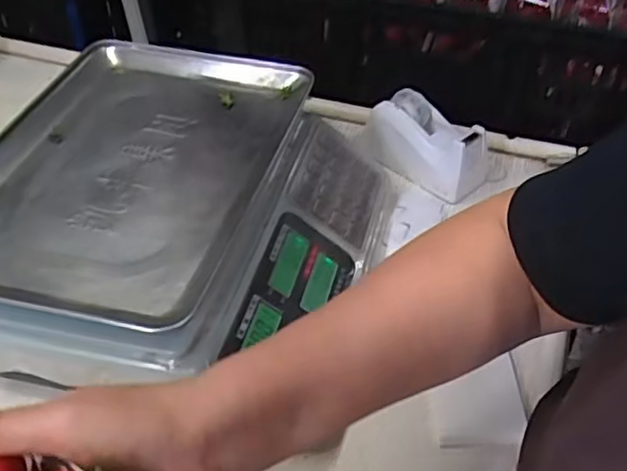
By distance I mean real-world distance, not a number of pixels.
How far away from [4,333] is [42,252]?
6.6 centimetres

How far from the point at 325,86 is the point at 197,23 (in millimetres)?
213

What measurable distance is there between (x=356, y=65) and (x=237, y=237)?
0.531 m

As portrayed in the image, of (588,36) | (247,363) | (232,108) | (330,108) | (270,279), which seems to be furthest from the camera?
(330,108)

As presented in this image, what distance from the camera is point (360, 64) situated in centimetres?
95.2

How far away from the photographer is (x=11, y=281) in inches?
17.49

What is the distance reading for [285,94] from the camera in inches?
24.28

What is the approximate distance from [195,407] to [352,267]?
29.6cm

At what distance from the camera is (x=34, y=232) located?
48.0cm

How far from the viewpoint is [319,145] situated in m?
0.624

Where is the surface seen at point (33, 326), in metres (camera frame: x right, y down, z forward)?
(-0.203, 0.067, 0.458)

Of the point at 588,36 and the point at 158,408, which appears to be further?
the point at 588,36

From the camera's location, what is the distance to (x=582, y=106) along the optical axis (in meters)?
0.737

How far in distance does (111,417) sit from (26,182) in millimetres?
319

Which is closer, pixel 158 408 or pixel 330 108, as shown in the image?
pixel 158 408

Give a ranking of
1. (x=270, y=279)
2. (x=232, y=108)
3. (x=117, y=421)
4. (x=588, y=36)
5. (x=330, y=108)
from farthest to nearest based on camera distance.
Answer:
(x=330, y=108)
(x=588, y=36)
(x=232, y=108)
(x=270, y=279)
(x=117, y=421)

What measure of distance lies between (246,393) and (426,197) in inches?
17.39

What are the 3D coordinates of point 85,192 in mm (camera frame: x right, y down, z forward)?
(-183, -33, 517)

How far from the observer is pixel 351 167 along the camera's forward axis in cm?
64.2

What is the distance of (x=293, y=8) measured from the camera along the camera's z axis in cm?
78.6

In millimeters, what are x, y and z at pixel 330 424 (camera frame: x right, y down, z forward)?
(9, 103, 330)

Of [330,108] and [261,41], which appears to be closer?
[330,108]

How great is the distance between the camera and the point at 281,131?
59.7 centimetres
